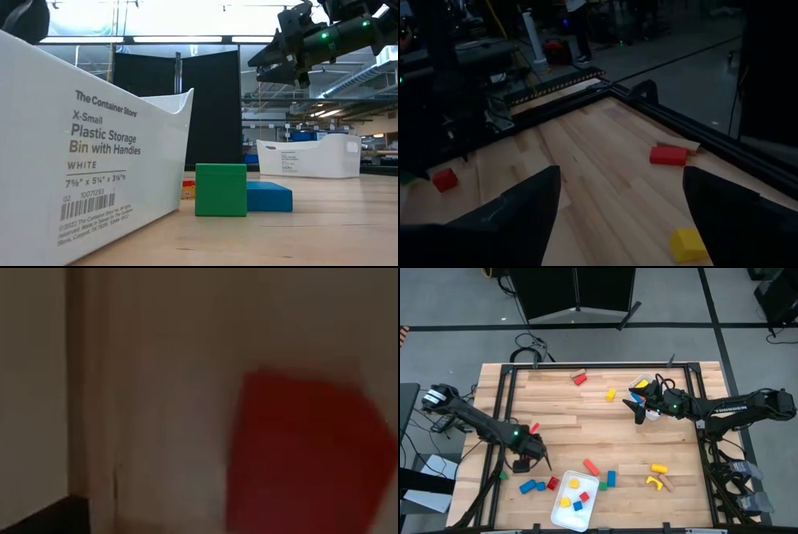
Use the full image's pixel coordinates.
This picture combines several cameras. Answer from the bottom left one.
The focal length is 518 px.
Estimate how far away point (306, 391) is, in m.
0.126
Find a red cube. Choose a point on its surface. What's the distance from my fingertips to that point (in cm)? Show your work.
Where the fingertips would meet: pixel (258, 524), depth ≈ 11.0 cm
Red cube: pixel (311, 461), depth ≈ 11.1 cm
Forward = object depth - fingertip depth = 11.1 - 11.0 = 0.1 cm
Right of the fingertips ≈ 1.1 cm
Down from the fingertips ≈ -1.3 cm
Straight-line distance = sqrt(forward^2 + right^2 + down^2) = sqrt(0.1^2 + 1.1^2 + (-1.3)^2) = 1.7 cm
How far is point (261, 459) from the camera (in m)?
0.111
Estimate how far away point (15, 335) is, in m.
0.126
